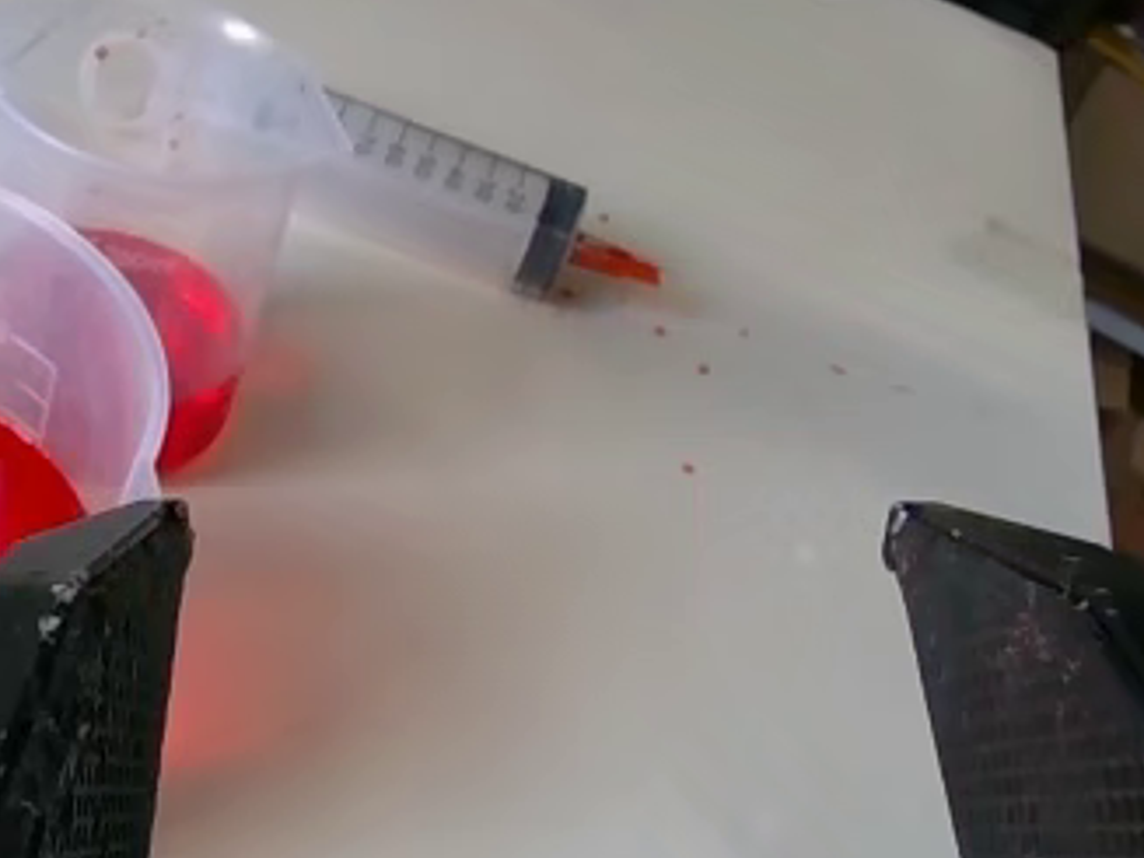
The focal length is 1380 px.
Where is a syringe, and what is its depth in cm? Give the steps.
Position in the image: (418, 187)
Opposite edges: (466, 267), (507, 159)
Size in pixels = √((507 − 466)² + (267 − 159)²) = 116 px
True size ≈ 3.6 cm
Distance from the camera = focal length × true size / size in pixels = 1380 × 3.6 / 116 = 42.8 cm
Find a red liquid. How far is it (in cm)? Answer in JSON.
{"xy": [197, 323], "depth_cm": 30.8}
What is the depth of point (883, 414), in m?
0.439
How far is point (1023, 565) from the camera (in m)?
0.083
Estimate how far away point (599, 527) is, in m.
0.358
